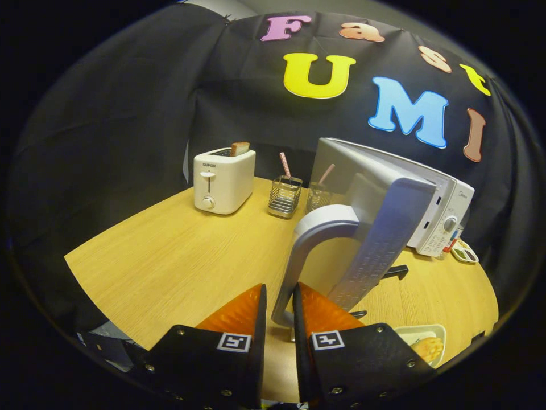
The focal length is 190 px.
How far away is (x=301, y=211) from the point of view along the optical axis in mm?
552

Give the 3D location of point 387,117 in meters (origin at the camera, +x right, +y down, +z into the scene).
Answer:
(0.449, -0.411, 0.561)

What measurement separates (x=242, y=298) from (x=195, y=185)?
39.6 centimetres

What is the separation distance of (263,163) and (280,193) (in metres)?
0.372

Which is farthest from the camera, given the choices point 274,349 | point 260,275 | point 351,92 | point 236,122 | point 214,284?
point 236,122

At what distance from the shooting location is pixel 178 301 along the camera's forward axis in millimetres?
220

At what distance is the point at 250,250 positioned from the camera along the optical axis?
372 millimetres

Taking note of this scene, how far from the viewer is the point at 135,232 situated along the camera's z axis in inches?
13.58

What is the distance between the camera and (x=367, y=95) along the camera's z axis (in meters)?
0.558

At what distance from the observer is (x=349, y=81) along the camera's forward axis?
557 mm

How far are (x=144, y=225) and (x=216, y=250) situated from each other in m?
0.210

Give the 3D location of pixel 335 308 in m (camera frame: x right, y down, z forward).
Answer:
(0.038, 0.073, 0.094)

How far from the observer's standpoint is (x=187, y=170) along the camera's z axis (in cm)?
93.6

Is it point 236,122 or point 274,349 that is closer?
point 274,349

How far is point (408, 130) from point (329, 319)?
803 millimetres

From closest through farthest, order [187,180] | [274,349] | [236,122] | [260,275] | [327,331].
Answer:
[327,331] < [274,349] < [260,275] < [236,122] < [187,180]

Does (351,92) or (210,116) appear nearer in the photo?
(351,92)

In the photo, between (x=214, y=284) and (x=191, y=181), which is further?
(x=191, y=181)

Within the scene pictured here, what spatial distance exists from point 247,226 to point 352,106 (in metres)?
0.663

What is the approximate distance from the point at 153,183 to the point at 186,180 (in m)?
0.211

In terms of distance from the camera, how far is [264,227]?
461 millimetres

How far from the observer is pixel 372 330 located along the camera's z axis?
5.9cm

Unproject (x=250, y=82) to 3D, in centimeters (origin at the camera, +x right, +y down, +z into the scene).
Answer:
(-10.9, -64.9, 67.9)
